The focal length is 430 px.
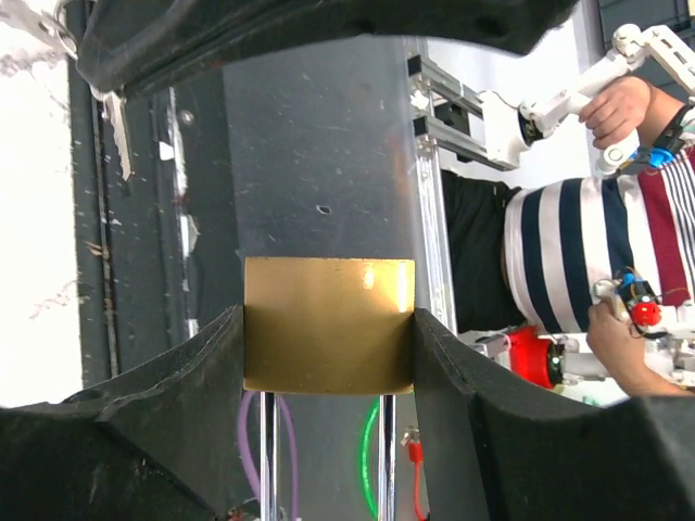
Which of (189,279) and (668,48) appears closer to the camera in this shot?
(189,279)

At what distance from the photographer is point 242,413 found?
42.0cm

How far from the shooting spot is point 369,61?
25.98 inches

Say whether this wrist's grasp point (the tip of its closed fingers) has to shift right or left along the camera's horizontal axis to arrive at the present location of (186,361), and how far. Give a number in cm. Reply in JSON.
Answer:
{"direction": "left", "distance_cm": 3.0}

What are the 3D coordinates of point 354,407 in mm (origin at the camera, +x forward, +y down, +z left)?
(550, 184, -5)

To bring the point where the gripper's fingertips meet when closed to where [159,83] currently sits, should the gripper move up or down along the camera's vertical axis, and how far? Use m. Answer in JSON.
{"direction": "up", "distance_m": 0.070}

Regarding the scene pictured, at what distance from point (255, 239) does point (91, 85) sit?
0.341 m

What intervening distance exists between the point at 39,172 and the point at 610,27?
2348 millimetres

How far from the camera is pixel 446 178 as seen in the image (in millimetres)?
1001

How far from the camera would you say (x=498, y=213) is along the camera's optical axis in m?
1.052

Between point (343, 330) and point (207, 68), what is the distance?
0.279ft

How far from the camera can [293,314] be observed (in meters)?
0.136

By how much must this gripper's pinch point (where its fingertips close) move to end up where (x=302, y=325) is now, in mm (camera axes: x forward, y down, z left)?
(-14, 0, 9)

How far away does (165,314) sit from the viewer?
1.227 feet

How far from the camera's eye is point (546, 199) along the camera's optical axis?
3.286ft

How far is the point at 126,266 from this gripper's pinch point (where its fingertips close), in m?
0.274

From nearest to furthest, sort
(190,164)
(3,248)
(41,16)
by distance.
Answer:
(3,248), (41,16), (190,164)

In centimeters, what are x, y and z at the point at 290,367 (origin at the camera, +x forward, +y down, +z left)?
(13.5, 3.2, 1.9)

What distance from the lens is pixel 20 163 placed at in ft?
0.990

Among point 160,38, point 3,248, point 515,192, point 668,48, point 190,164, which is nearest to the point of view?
point 160,38

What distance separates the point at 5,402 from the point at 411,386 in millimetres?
294

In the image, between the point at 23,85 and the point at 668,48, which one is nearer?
the point at 23,85

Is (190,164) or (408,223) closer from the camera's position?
(190,164)

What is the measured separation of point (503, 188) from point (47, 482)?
1.150m

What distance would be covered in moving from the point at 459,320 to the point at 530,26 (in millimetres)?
918

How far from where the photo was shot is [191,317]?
0.391 m

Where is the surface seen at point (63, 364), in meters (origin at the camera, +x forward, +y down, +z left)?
(0.310, 0.073, 0.211)
